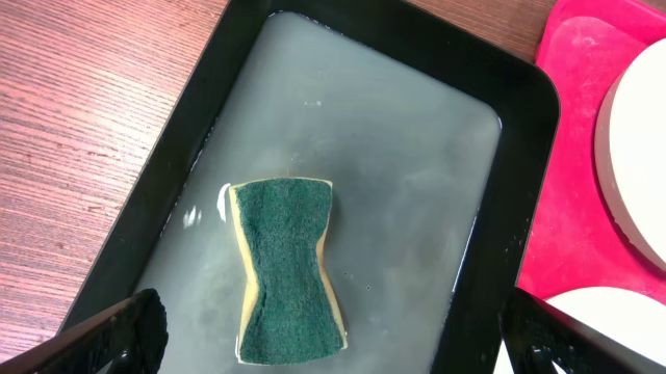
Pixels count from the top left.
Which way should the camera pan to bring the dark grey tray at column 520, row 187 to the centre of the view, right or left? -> right
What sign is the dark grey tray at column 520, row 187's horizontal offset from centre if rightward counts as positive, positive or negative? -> positive
